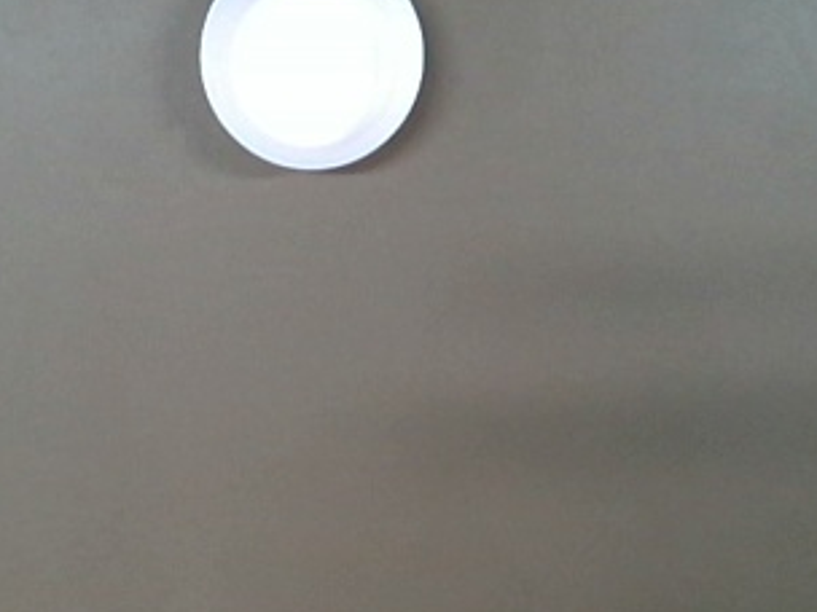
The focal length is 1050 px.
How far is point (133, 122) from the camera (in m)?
0.608
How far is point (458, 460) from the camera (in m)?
0.638
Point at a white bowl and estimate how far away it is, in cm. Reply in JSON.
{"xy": [313, 38], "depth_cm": 59.5}
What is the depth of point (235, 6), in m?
0.585
